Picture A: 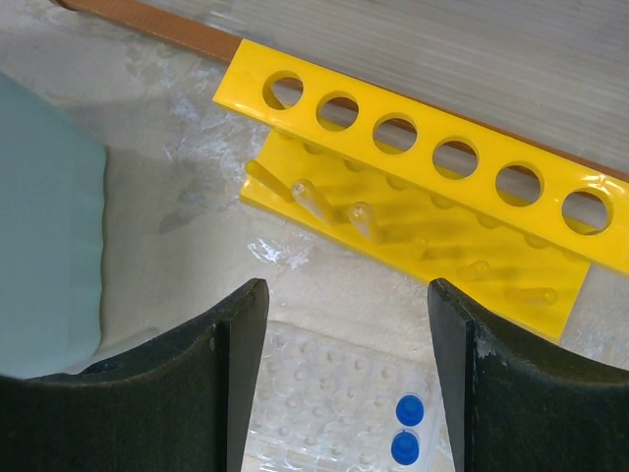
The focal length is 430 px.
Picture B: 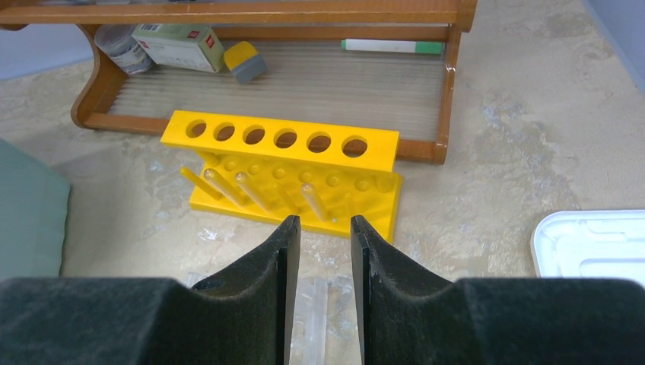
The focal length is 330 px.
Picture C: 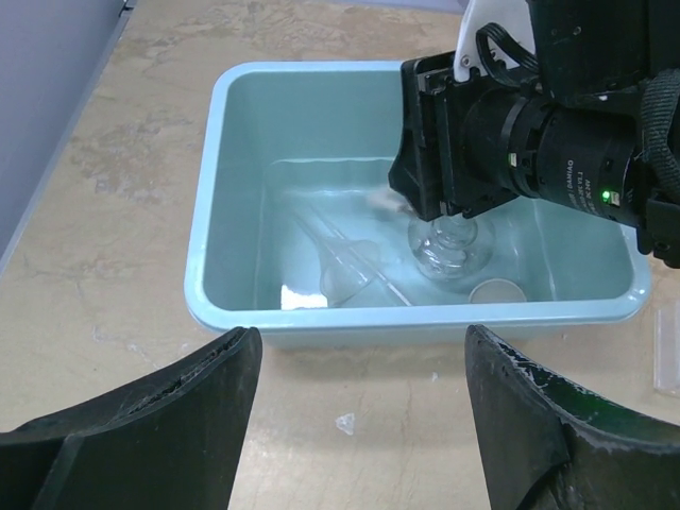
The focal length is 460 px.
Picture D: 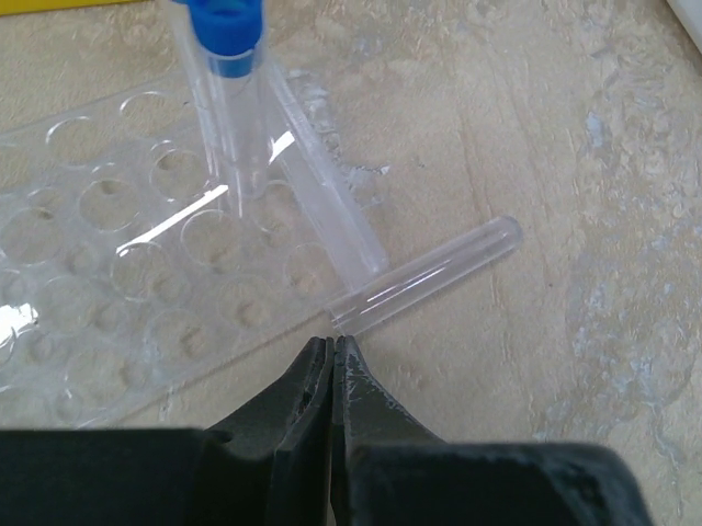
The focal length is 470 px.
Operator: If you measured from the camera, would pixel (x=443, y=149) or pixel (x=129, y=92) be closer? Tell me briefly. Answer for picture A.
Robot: The nearer one is pixel (x=443, y=149).
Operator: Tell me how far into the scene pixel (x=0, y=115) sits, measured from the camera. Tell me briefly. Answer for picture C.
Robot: Depth: 48.3 cm.
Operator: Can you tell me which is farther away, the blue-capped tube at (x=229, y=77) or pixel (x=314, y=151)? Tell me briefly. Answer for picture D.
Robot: Pixel (x=314, y=151) lies farther out.
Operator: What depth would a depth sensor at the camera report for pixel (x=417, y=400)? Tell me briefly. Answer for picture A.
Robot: Roughly 19.1 cm.
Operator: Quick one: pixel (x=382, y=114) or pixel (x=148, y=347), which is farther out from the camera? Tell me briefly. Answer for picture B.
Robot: Probably pixel (x=382, y=114).
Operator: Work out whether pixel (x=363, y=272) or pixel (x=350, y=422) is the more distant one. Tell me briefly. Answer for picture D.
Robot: It's pixel (x=363, y=272).
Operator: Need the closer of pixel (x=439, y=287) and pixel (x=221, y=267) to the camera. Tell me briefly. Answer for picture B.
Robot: Pixel (x=439, y=287) is the nearer one.
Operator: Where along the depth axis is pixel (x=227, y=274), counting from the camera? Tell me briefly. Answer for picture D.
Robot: 15.2 cm.
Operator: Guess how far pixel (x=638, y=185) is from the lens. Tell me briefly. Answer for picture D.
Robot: That's 19.2 cm.
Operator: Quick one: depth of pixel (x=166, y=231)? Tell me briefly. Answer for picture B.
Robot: I'd estimate 38.3 cm.
